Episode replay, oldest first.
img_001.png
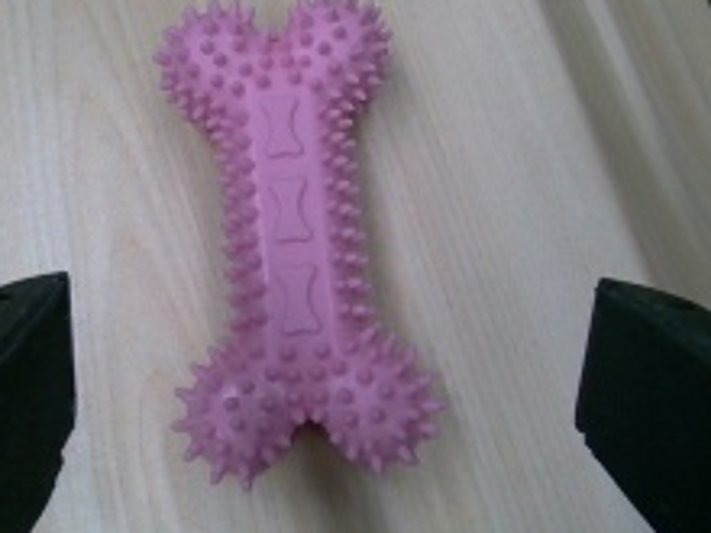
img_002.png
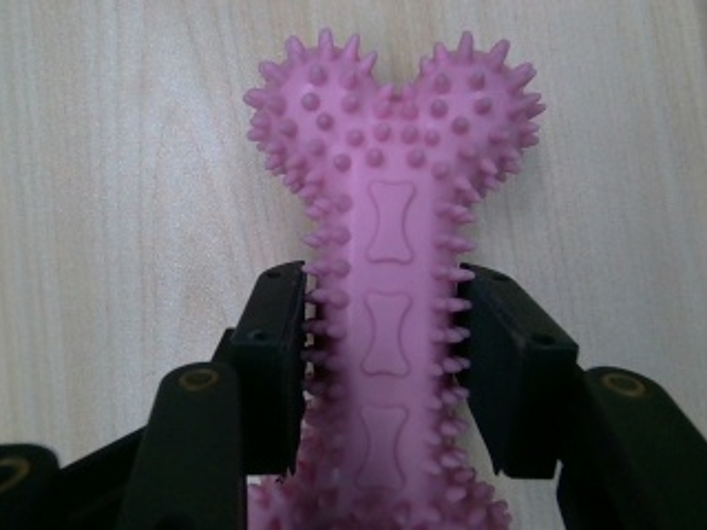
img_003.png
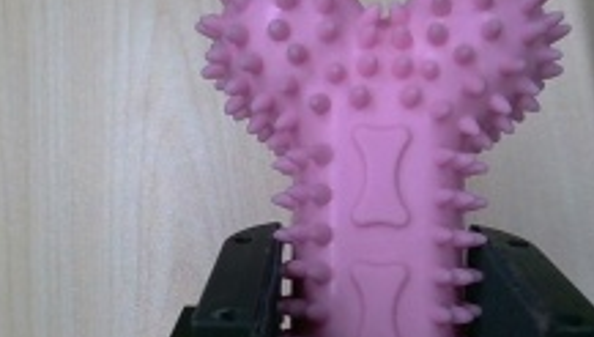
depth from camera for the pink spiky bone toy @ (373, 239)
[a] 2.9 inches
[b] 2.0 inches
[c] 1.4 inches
a
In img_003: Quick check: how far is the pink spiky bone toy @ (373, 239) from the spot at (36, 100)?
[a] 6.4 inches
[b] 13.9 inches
a
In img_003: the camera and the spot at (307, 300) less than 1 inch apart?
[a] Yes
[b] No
b
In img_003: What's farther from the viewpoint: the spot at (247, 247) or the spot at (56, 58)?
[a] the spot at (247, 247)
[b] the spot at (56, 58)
b
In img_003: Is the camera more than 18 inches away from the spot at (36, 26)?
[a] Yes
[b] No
b
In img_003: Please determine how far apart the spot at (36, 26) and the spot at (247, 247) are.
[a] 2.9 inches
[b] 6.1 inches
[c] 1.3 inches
b
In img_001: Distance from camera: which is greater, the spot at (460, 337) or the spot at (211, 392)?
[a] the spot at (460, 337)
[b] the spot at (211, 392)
a
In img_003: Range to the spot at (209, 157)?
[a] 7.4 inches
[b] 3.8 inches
a
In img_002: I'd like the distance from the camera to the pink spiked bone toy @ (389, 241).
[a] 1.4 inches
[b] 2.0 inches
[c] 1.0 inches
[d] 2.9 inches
d
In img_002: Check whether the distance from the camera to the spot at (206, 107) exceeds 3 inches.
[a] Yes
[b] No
a
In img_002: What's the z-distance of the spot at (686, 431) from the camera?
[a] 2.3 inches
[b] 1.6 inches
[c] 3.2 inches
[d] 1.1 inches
a
